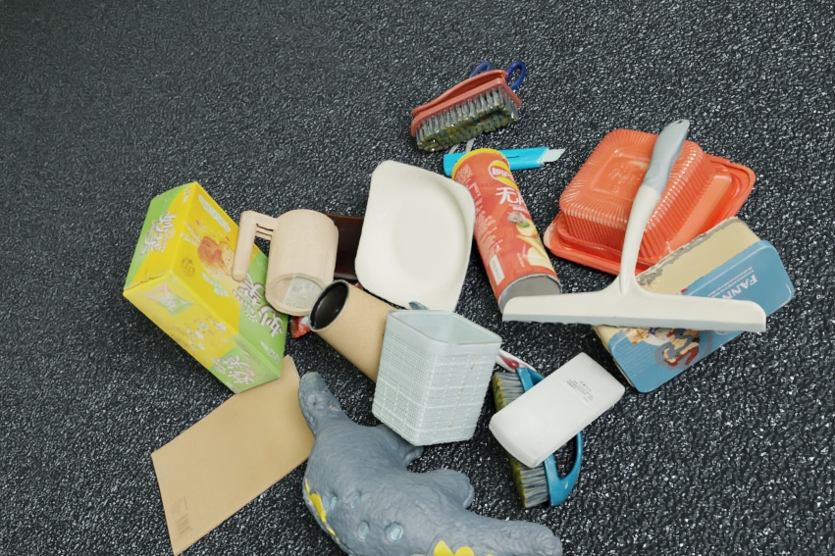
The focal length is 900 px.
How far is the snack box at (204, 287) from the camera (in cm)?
106.5
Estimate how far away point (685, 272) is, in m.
0.786
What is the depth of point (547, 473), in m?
0.809
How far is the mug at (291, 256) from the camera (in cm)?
108.3
